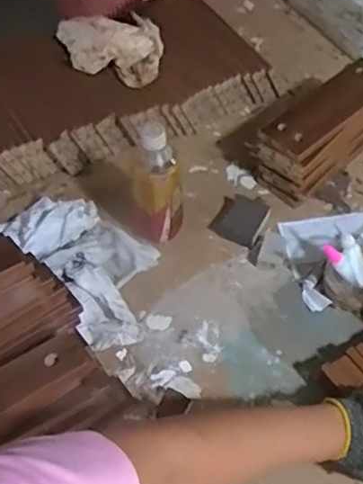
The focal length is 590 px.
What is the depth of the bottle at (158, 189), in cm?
78.4
